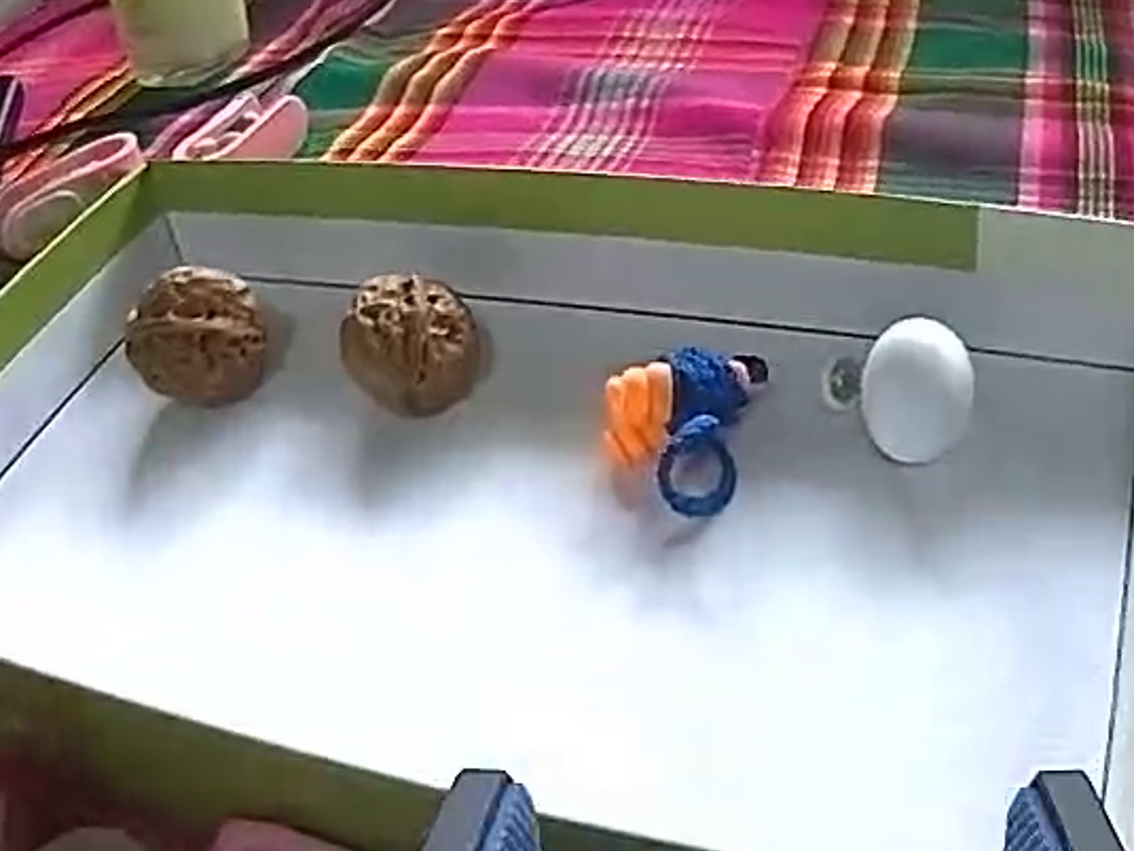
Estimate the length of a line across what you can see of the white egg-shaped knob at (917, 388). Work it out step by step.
Actual span ≈ 2.6 cm
Edge pixels: (917, 318), (917, 464)
Span in the image = 464 - 318 = 146 px
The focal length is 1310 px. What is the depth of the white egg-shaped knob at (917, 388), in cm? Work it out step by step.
Distance = focal length × actual span / span in the image = 1310 × 2.6 / 146 = 23.3 cm
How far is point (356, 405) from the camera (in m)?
0.266
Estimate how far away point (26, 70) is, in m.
0.452
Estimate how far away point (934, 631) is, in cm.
21.2
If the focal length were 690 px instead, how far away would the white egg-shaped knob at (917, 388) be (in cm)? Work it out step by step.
Distance = focal length × actual span / span in the image = 690 × 2.6 / 146 = 12.3 cm
